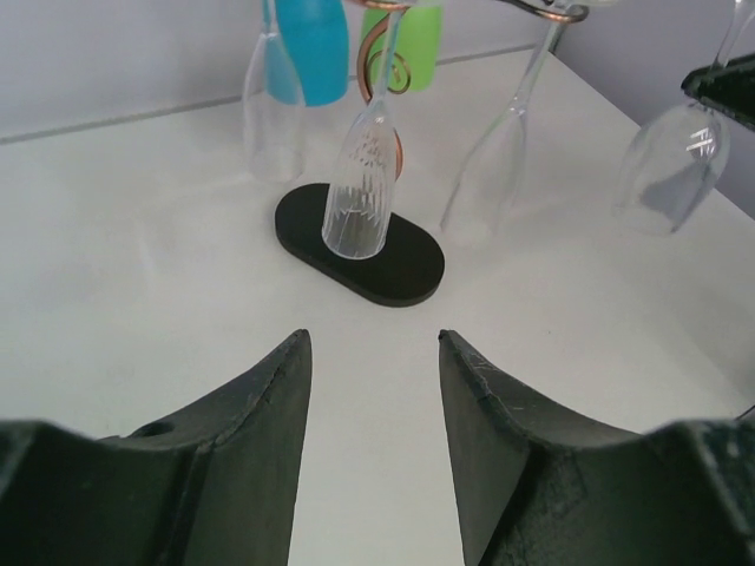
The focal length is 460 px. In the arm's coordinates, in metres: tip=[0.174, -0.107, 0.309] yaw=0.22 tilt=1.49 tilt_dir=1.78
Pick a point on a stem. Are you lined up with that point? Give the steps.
Stem: at (722, 64)
Spot straight below the gripper: (332, 504)
Gap right in the picture ≈ 0.240 m
Gap up in the picture ≈ 0.231 m
Picture right, in the arm's axes = (cos(yaw), sin(yaw)) = (cos(0.22), sin(0.22)) = (0.976, 0.218)
Picture up, in the arm's axes = (-sin(yaw), cos(yaw)) = (-0.218, 0.976)
Move = gap right × picture right + gap up × picture up = 0.240 × (0.976, 0.218) + 0.231 × (-0.218, 0.976) = (0.184, 0.278) m
Goal = tip + move = (0.174, -0.107) + (0.184, 0.278) = (0.358, 0.171) m
Distance to move = √(0.184² + 0.278²) = 0.333 m
Lined up (within 0.02 m)? 0.333 ≥ 0.02, so no
